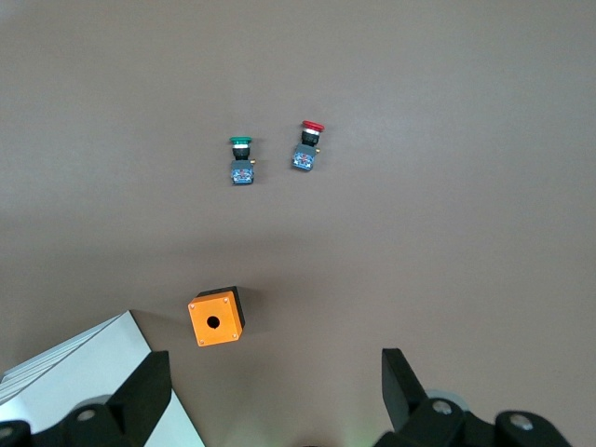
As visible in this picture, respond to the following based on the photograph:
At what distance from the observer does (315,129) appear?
23.32 inches

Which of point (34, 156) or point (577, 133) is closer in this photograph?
point (577, 133)

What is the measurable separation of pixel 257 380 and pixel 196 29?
2.086ft

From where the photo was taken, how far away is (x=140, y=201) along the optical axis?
64.4 centimetres

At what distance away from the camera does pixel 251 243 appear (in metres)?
0.646

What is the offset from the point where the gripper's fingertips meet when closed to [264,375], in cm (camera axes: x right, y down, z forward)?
(-5.8, 22.7, 51.9)

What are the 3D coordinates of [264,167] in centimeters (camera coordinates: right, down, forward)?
(-6.3, -10.0, 62.6)

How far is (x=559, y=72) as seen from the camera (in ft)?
1.911

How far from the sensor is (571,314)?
2.101 feet

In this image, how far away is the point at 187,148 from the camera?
2.056ft

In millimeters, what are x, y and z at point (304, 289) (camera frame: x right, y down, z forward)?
(7, 116, 655)

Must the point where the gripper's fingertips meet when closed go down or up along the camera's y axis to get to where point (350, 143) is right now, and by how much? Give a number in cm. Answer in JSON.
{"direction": "up", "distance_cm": 19.8}

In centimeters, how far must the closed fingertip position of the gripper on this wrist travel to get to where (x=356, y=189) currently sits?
48.9

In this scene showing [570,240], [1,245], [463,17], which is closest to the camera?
[463,17]

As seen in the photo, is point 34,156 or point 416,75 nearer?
point 416,75

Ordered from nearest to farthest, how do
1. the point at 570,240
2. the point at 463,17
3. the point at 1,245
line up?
1. the point at 463,17
2. the point at 570,240
3. the point at 1,245

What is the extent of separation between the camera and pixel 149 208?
0.645 m

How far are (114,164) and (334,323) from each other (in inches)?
19.25

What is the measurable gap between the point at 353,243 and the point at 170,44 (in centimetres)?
46.1

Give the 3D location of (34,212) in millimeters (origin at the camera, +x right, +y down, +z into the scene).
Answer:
(-486, -22, 653)

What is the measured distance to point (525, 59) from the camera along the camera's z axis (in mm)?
582

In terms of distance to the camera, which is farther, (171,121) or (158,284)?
(158,284)

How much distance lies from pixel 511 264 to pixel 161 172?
63.9cm

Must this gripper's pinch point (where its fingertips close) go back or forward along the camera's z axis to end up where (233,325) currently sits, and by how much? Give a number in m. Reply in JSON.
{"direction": "forward", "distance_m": 0.441}

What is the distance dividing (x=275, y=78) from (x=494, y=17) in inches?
14.47

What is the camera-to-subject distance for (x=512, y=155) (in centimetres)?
60.5

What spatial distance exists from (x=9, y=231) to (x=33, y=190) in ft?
0.305
